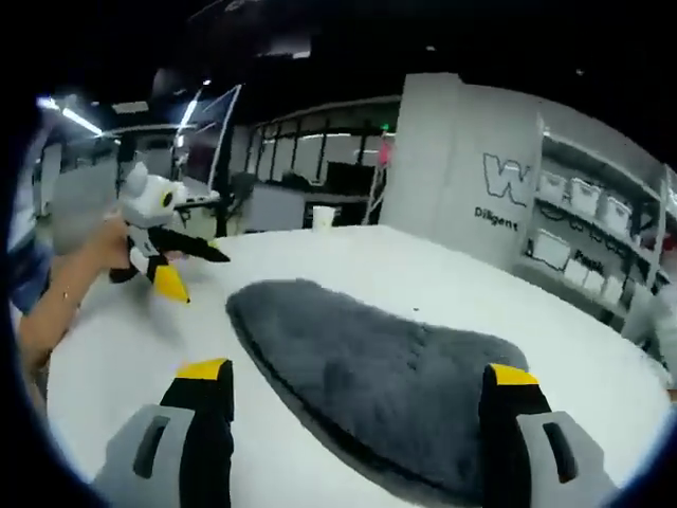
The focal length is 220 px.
Operator: depth from camera for the spot at pixel (x=376, y=251)
Use a full sentence.
Robot: The estimated depth of the spot at pixel (x=376, y=251) from the camera is 0.7 meters.
Operator: Quick one: depth of the spot at pixel (x=476, y=186)? Use a full sentence.
Robot: From the viewpoint of this photo, the spot at pixel (x=476, y=186) is 2.1 meters away.
Operator: Any idea how far the spot at pixel (x=435, y=135) is from the spot at pixel (x=476, y=186)? Use a full sentence.
Robot: The real-world distance between the spot at pixel (x=435, y=135) and the spot at pixel (x=476, y=186) is approximately 0.7 meters.
Operator: Work out how far the spot at pixel (x=542, y=234) is from the camera's viewpoint. Use a full sentence.
Robot: From where the picture was taken, the spot at pixel (x=542, y=234) is about 1.4 meters away.
Operator: Looking at this photo, what's the depth of the spot at pixel (x=456, y=207)? Use a full sentence.
Robot: The spot at pixel (x=456, y=207) has a depth from the camera of 2.3 meters.
